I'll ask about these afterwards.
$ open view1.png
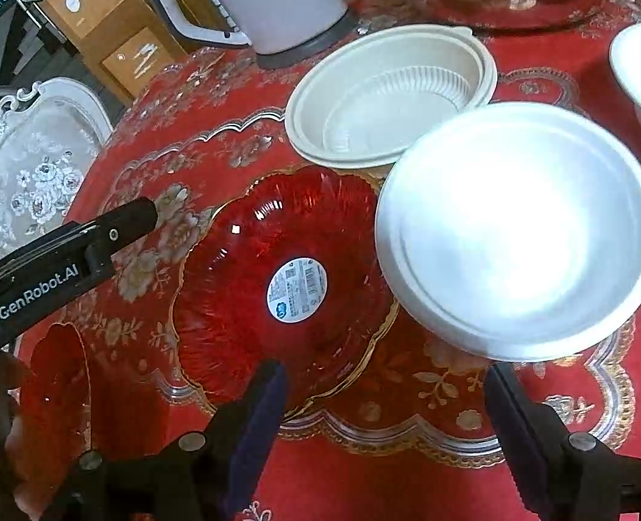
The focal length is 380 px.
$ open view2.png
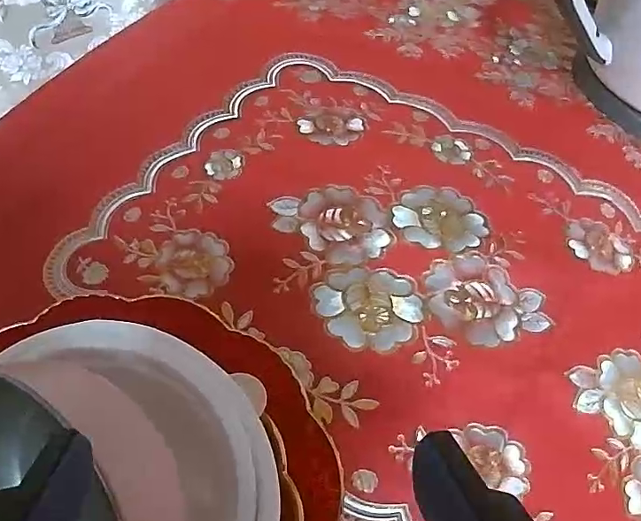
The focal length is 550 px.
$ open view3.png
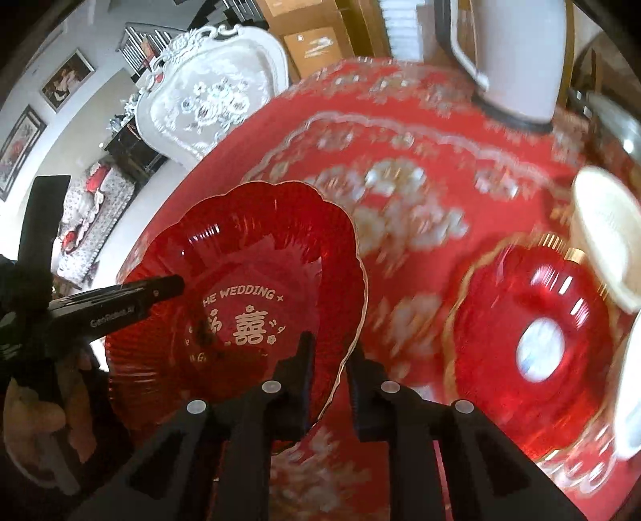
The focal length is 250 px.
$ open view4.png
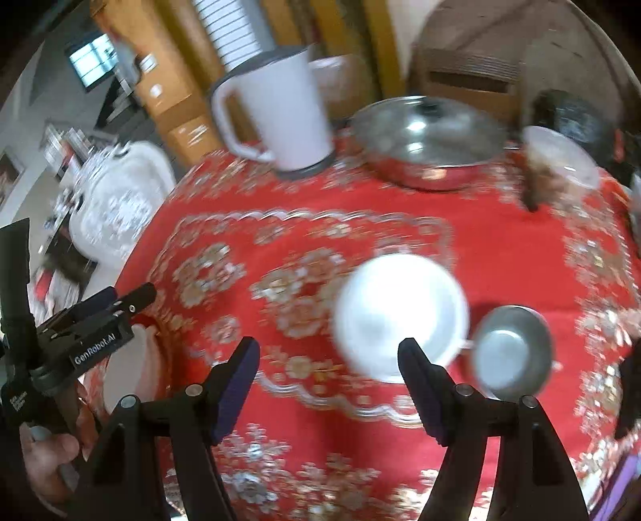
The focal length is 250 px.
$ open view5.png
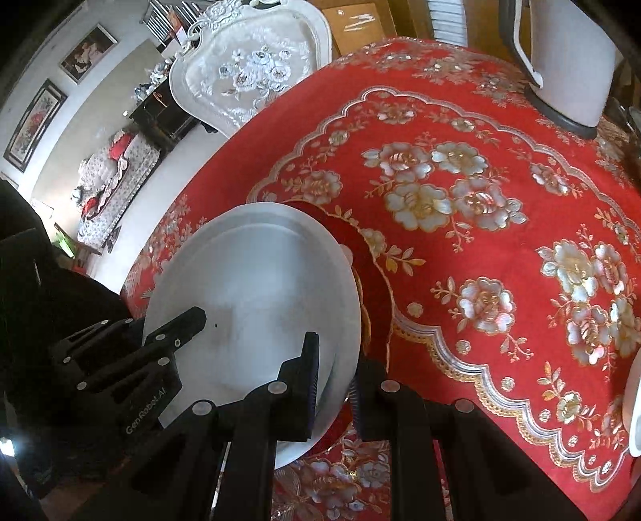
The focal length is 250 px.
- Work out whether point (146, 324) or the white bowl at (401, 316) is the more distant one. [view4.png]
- Of point (146, 324) and the white bowl at (401, 316), the one farther from the camera is point (146, 324).
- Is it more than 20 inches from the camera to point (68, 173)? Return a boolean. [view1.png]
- true
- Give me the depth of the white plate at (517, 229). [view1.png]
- The white plate at (517, 229) appears at a camera distance of 7 inches.
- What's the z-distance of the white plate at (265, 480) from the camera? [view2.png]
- The white plate at (265, 480) sits 7 inches from the camera.
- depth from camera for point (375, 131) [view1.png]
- The range from the camera to point (375, 131) is 11 inches.
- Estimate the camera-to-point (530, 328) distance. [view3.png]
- Relative to the camera, point (530, 328) sits at a depth of 5 inches.
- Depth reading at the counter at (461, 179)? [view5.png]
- From where the picture was taken, the counter at (461, 179) is about 8 inches away.
